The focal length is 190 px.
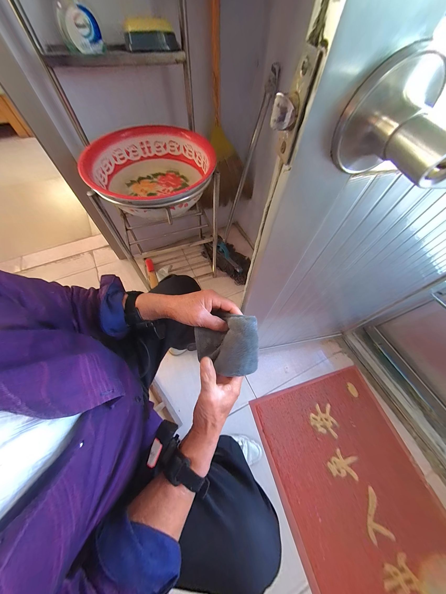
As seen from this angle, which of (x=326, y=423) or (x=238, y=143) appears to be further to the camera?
(x=238, y=143)

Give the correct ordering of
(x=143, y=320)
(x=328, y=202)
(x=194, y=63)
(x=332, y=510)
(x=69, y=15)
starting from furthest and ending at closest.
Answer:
1. (x=332, y=510)
2. (x=194, y=63)
3. (x=69, y=15)
4. (x=143, y=320)
5. (x=328, y=202)

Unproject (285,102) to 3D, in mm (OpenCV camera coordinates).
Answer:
(43, -134, 130)

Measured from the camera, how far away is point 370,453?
735mm

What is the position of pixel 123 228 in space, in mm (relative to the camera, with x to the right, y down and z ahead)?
(-445, -308, 844)

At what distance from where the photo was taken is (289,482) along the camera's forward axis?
2.259 feet

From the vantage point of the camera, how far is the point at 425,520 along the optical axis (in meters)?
0.62

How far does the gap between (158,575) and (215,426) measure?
160 millimetres

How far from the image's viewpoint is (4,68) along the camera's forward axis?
0.47 m

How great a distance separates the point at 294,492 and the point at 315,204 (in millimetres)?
949

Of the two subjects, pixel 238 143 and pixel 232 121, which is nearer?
pixel 232 121

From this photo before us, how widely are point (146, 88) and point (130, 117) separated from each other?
135 millimetres

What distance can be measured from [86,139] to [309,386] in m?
1.28

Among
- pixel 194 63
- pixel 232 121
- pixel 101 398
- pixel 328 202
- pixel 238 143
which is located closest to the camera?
pixel 328 202

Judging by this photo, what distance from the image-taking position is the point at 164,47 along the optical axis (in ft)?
1.71

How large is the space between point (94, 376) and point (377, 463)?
41.16 inches

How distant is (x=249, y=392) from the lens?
83.8 centimetres

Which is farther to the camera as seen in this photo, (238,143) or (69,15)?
(238,143)

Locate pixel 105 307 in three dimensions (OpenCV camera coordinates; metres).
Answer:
(-0.214, 0.018, 0.343)

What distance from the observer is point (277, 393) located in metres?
0.83

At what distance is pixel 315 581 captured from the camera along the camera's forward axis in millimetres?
581

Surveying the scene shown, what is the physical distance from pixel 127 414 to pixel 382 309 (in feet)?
2.56

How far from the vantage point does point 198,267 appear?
3.753 feet
